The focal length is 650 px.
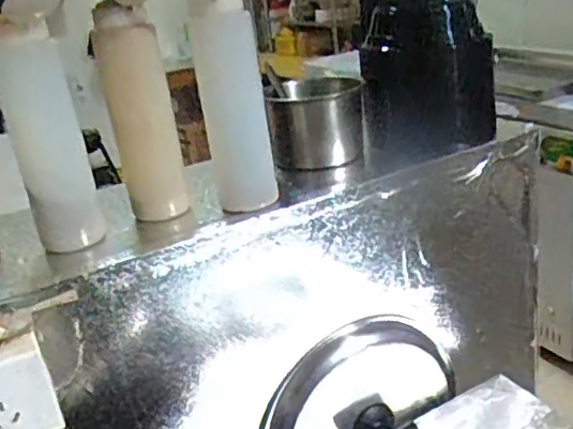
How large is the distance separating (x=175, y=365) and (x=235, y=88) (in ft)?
0.938

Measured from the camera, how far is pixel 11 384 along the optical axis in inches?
21.12

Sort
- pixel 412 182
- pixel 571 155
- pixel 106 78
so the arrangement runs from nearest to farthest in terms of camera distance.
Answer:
1. pixel 106 78
2. pixel 412 182
3. pixel 571 155

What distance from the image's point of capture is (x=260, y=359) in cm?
88.6

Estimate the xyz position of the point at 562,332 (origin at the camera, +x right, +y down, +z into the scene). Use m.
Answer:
(0.820, 0.350, 1.917)

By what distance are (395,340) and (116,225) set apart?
35.4 cm

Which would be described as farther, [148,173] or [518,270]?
[518,270]

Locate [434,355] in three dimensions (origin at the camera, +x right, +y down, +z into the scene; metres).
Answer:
(0.183, 0.175, 0.801)

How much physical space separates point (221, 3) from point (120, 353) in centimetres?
34.3

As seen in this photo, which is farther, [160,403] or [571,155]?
[571,155]

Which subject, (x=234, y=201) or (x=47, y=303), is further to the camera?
(x=234, y=201)

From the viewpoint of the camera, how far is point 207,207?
2.257 ft

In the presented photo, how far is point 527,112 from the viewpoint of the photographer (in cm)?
173.7

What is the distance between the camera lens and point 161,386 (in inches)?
25.70

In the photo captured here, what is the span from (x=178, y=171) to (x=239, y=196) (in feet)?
0.227

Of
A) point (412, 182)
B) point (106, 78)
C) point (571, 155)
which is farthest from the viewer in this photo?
point (571, 155)

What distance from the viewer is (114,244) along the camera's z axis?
25.91 inches

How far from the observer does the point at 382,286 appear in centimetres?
79.1

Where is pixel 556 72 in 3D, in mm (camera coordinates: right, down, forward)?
(808, -427, 1924)

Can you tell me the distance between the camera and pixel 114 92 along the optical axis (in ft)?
2.111

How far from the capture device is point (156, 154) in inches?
26.50

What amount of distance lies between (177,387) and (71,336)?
0.127 m

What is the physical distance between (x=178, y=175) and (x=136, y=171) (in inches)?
1.70
